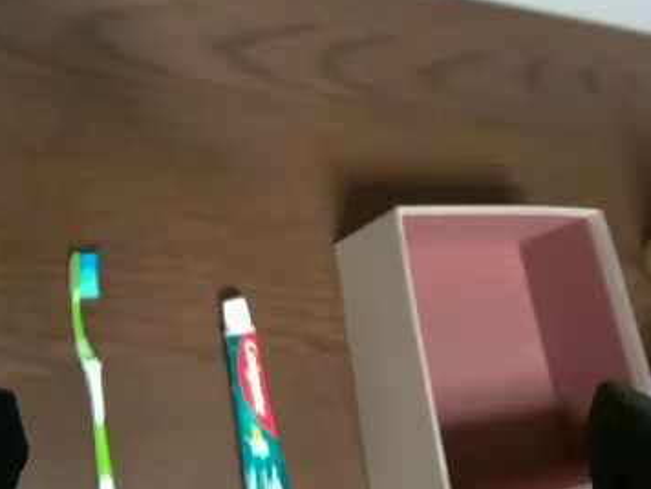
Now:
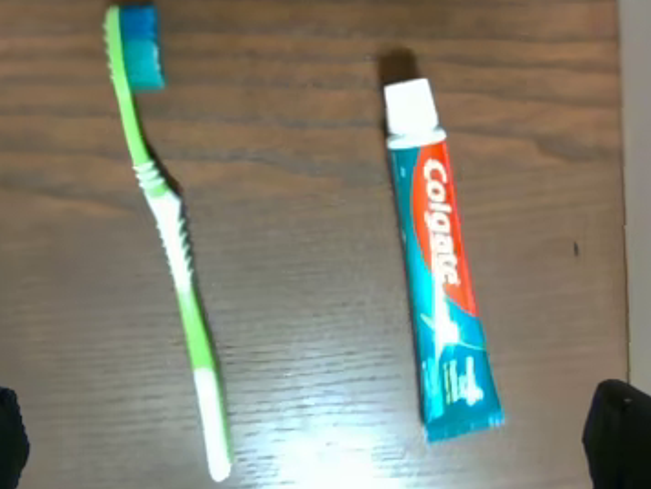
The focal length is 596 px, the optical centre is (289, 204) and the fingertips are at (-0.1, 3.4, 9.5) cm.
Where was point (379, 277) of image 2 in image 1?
[218, 416]
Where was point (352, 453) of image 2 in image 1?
out of view
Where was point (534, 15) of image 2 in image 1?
[298, 273]
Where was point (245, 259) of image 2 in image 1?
[138, 403]
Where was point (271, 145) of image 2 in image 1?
[157, 335]
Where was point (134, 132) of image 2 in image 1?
[79, 322]
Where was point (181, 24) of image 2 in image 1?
[111, 265]
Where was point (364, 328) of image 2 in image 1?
[209, 451]
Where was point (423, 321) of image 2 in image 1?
[245, 440]
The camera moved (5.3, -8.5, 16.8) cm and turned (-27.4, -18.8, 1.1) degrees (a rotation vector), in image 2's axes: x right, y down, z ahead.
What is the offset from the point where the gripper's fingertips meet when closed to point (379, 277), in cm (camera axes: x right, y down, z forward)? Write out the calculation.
Match in image 1: (218, 416)
Lens distortion: small
Corrected for the turn = (218, 416) rotated by (27.4, 18.8, -1.1) degrees = (419, 120)
Parallax in y = 120 - 277 = -157 px
Pixels from centre = 120 - 204 = -84 px
Depth = (focal length * move down - pixels from centre * move ahead) / parallax = (596 * (-8.5) - (-84) * 16.8) / (-157) = (-5066 - (-1411.2)) / (-157) = -3654.8 / (-157) = 23.3 cm
Right of the camera = (x - centre x) * depth / focal length = (379 - 289) * 23.3 / 596 = 3.5 cm
Down from the camera = (y - centre y) * depth / focal length = (277 - 204) * 23.3 / 596 = 2.9 cm
From the fingertips = (right, down, depth) - fingertips = (3.5, 2.9, 23.3) - (-0.1, 3.4, 9.5) = (3.6, -0.5, 13.8) cm
Between the fingers? no
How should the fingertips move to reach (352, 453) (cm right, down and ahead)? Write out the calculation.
Match in image 1: out of view, so can't triangulate
Depth by eye ≈ 24.9 cm
Right of the camera = (x - centre x) * depth / focal length = (352 - 289) * 24.9 / 596 = 2.6 cm
Down from the camera = (y - centre y) * depth / focal length = (453 - 204) * 24.9 / 596 = 10.4 cm
From the fingertips = (right, down, depth) - fingertips = (2.6, 10.4, 24.9) - (-0.1, 3.4, 9.5) = (2.7, 7.0, 15.4) cm
Between the fingers? no
